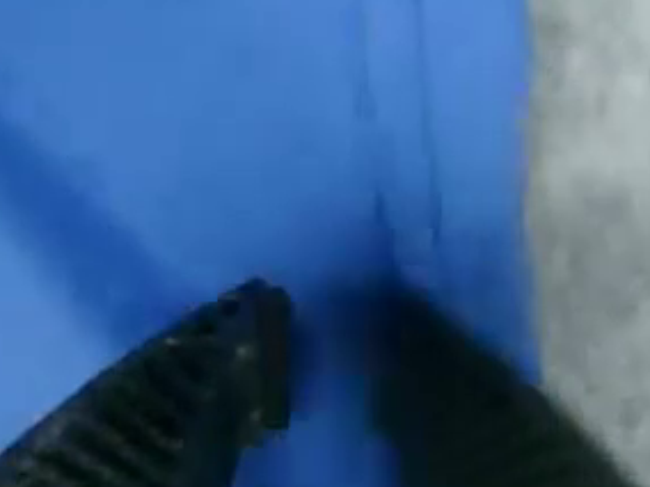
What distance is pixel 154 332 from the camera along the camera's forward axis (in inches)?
4.99

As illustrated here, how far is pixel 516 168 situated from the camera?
114mm

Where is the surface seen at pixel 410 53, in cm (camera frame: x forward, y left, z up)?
(10.9, -0.9, 2.0)

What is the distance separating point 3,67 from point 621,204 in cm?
7.1

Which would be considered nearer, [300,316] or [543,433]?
[543,433]

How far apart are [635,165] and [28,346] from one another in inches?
2.97

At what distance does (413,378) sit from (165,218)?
34mm

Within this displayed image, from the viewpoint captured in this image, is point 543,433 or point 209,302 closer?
point 543,433

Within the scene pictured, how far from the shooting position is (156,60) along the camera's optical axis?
0.370ft

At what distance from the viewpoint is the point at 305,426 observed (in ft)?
0.433

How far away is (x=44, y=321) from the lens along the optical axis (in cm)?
12.8

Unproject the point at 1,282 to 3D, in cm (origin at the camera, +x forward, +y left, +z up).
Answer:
(12.6, 3.9, -0.5)

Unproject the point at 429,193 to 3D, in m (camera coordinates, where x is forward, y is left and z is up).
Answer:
(0.116, -0.012, 0.006)

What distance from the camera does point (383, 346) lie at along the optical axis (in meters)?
0.124

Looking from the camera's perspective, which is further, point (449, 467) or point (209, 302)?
point (209, 302)

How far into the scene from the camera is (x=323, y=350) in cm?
12.7

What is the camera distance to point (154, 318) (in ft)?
0.414

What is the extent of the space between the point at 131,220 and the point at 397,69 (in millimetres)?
36

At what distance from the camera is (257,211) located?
0.393ft
